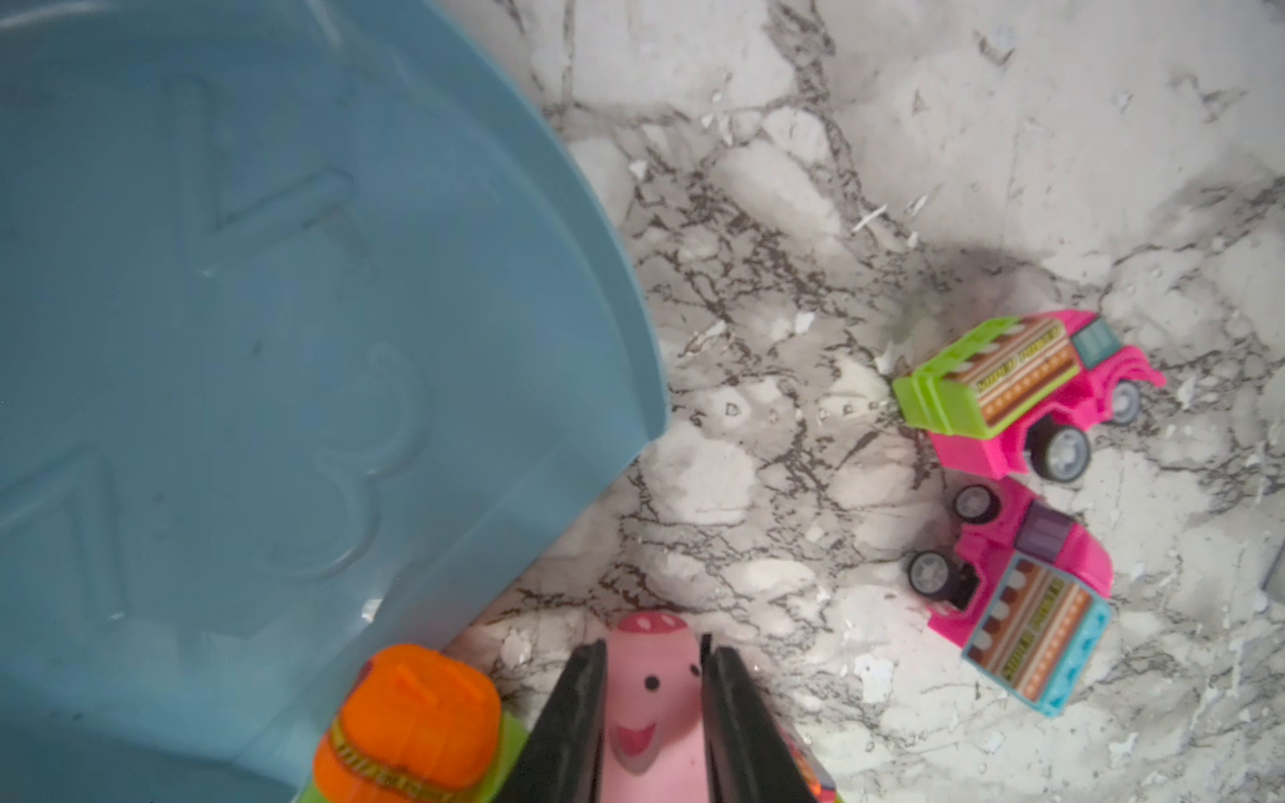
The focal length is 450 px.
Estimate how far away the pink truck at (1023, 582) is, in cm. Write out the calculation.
Real size ≈ 4.2 cm
Opposite edges: (968, 660), (1069, 518)
Size in pixels = √((1069 - 968)² + (660 - 518)²) = 174 px
Distance from the camera = focal length × real size / size in pixels = 450 × 4.2 / 174 = 10.9 cm
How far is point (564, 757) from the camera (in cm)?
6.5
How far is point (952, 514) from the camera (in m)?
0.134
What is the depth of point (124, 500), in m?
0.082
